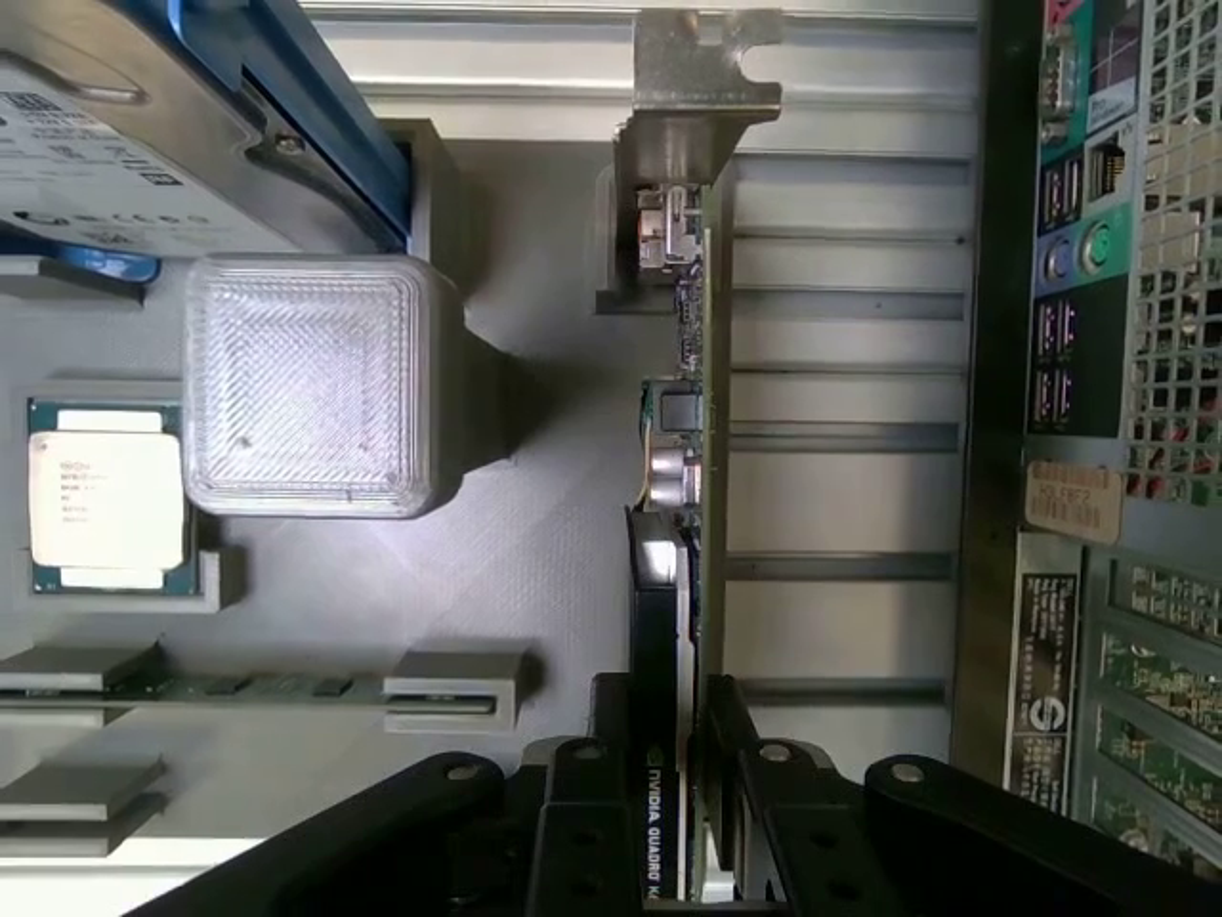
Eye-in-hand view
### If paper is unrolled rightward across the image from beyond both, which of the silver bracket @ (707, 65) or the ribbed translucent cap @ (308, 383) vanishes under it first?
the ribbed translucent cap

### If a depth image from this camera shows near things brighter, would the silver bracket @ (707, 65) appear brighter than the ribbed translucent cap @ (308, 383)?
no

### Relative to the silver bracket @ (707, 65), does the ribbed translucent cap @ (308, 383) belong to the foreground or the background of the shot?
the foreground

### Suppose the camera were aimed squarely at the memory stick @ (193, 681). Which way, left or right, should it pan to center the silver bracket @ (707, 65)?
right

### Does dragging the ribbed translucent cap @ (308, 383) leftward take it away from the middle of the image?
yes

